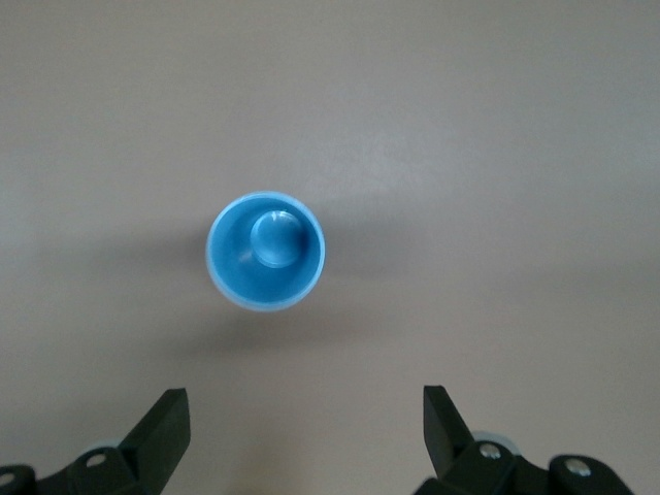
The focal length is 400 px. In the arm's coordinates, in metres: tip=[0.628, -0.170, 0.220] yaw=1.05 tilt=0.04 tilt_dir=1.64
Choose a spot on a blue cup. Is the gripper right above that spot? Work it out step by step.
Blue cup: pixel (266, 242)
Going straight down, the gripper lands at: (310, 289)
Gap right in the picture ≈ -0.042 m
Gap up in the picture ≈ 0.046 m
Picture right, in the arm's axes = (cos(yaw), sin(yaw)) = (cos(1.05), sin(1.05)) = (0.498, 0.867)
Picture up, in the arm's axes = (-sin(yaw), cos(yaw)) = (-0.867, 0.498)
Move = gap right × picture right + gap up × picture up = -0.042 × (0.498, 0.867) + 0.046 × (-0.867, 0.498) = (-0.061, -0.014) m
Goal = tip + move = (0.628, -0.170) + (-0.061, -0.014) = (0.567, -0.184) m
Distance to move = √((-0.061)² + (-0.014)²) = 0.063 m
Lined up (within 0.02 m)? 0.063 ≥ 0.02, so no
